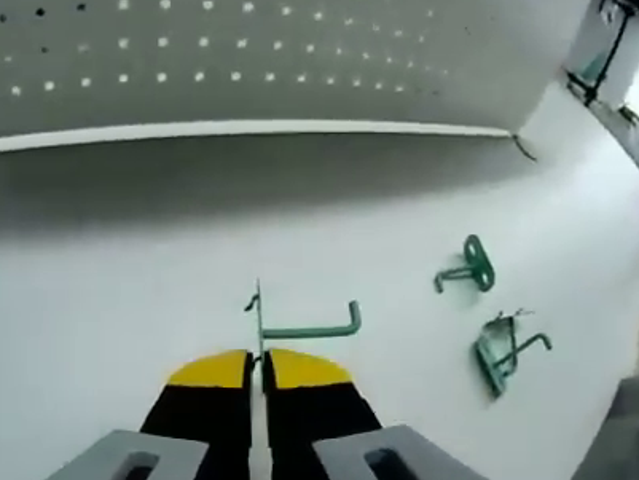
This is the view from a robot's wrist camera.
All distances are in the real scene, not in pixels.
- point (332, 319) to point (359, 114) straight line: 19.1 centimeters
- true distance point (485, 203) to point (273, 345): 25.0 centimeters
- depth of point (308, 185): 24.0 centimeters
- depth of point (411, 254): 23.4 centimeters
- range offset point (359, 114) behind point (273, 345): 12.5 centimeters
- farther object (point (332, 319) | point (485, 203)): point (485, 203)
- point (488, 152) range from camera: 38.3 centimeters
